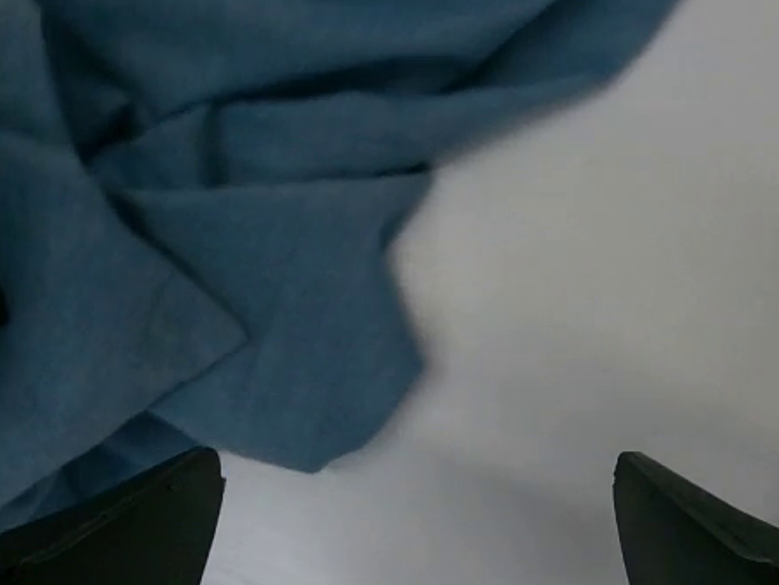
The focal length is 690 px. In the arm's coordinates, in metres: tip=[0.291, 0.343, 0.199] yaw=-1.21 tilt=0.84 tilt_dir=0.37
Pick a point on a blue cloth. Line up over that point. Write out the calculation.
Blue cloth: pixel (178, 153)
Spot straight below the gripper: (436, 406)
Offset right in the picture ≈ -0.095 m
Offset up in the picture ≈ 0.098 m
Picture right, in the arm's axes = (cos(yaw), sin(yaw)) = (cos(-1.21), sin(-1.21)) = (0.353, -0.936)
Picture up, in the arm's axes = (-sin(yaw), cos(yaw)) = (0.936, 0.353)
Move = offset right * picture right + offset up * picture up = -0.095 * (0.353, -0.936) + 0.098 * (0.936, 0.353) = (0.058, 0.124) m
Goal = tip + move = (0.291, 0.343) + (0.058, 0.124) = (0.349, 0.467) m
Distance to move = sqrt(0.058^2 + 0.124^2) = 0.137 m
Lined up before the move (within 0.02 m)? 0.137 >= 0.02, so no
